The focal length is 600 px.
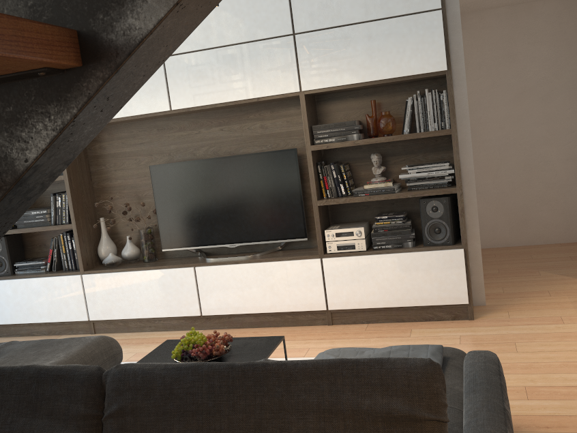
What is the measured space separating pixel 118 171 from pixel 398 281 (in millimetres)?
2483

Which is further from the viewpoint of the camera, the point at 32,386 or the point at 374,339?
the point at 374,339

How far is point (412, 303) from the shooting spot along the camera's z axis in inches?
165

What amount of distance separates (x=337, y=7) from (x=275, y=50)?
515mm

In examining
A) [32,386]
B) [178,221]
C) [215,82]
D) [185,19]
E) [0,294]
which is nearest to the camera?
[185,19]

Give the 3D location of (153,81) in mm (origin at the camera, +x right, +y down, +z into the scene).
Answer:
(-998, -996, 4482)

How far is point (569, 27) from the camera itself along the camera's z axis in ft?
18.8

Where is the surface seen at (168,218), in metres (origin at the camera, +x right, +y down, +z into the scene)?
(-0.95, 0.02, 4.84)

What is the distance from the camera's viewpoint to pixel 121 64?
84cm

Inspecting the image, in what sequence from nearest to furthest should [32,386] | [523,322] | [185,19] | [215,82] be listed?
[185,19]
[32,386]
[523,322]
[215,82]

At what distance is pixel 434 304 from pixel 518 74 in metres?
2.96

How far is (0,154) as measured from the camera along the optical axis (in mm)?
918

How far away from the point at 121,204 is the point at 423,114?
260 cm

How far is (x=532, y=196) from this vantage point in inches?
239

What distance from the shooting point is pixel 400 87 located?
432cm

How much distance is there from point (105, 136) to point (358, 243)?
2312 millimetres

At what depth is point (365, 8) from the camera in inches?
157

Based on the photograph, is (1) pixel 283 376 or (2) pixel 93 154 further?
(2) pixel 93 154

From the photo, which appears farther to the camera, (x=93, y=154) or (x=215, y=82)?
(x=93, y=154)

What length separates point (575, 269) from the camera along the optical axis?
5054 mm

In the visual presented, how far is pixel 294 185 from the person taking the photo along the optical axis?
451 centimetres

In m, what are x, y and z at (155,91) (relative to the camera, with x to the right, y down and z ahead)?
(-0.98, -0.93, 4.49)

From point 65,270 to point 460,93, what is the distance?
11.2 feet
